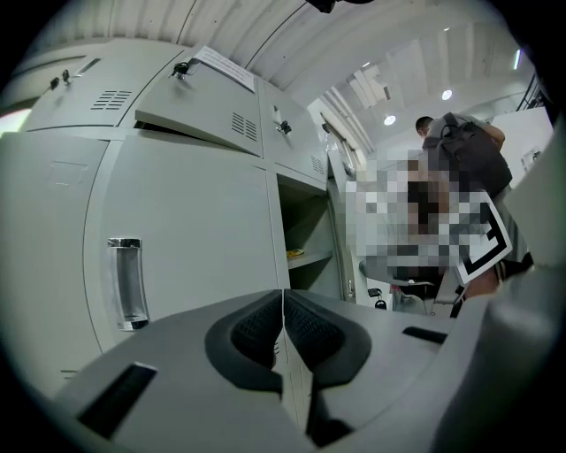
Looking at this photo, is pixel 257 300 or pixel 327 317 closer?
pixel 327 317

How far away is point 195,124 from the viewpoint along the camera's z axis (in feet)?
0.61

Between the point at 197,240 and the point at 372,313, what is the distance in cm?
20.2

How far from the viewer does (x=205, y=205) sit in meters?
0.18

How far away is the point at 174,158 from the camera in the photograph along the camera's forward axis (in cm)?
15.6

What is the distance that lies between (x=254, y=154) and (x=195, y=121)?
0.451 ft

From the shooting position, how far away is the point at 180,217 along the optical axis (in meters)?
0.15

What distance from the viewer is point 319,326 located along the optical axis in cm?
6.5

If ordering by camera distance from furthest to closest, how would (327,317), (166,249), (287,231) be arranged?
1. (287,231)
2. (166,249)
3. (327,317)

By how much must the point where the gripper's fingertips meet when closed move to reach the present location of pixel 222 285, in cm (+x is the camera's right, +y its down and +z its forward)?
(-9.7, 3.7, 6.9)

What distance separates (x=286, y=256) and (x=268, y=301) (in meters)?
0.19

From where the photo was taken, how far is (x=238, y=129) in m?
0.25

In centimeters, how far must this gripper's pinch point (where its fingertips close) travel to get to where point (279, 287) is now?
15.5

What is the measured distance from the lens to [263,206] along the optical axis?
266 millimetres

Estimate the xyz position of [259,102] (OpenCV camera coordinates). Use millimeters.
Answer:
(-67, -352, 304)

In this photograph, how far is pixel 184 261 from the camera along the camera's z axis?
0.15 meters

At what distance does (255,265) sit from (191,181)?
6.66 inches

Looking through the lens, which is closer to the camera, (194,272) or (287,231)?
(194,272)

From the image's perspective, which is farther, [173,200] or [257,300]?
[173,200]

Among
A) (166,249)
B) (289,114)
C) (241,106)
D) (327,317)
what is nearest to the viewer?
(327,317)

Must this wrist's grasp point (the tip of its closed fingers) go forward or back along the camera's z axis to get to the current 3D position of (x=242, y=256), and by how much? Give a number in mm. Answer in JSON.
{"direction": "forward", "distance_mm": 103}

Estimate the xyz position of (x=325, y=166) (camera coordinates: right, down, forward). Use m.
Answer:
(0.177, -0.238, 0.514)

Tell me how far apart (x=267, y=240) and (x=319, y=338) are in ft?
0.66

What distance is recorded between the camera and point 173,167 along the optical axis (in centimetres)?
15.4

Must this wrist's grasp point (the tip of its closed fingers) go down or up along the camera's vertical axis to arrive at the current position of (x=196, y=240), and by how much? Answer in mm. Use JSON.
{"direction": "up", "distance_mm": 32}

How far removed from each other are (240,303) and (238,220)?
15.8cm

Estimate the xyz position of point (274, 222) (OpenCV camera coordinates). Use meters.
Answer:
(-0.017, -0.004, 0.276)
